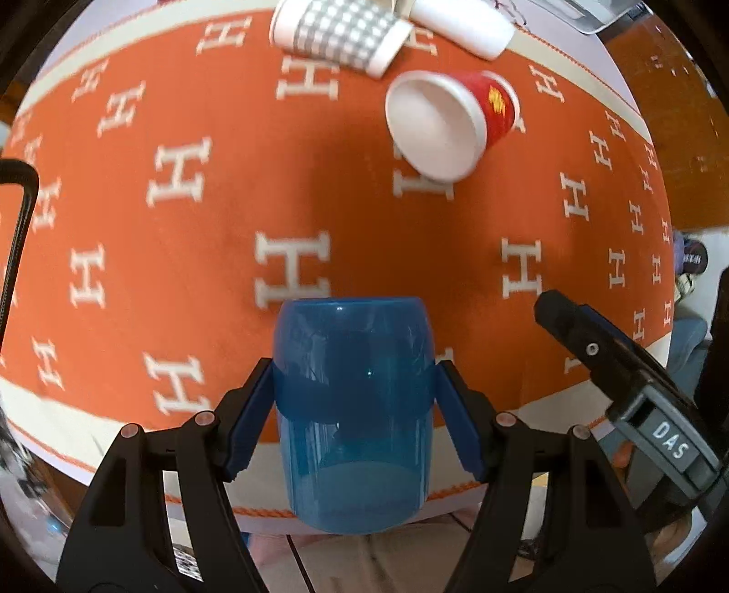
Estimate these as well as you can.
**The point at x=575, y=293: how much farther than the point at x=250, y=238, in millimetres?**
47

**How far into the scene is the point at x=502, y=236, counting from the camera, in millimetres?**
203

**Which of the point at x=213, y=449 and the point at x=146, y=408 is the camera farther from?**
point at x=146, y=408

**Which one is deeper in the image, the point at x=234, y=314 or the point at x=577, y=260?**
point at x=577, y=260

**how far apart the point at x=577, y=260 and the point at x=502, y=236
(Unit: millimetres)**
108

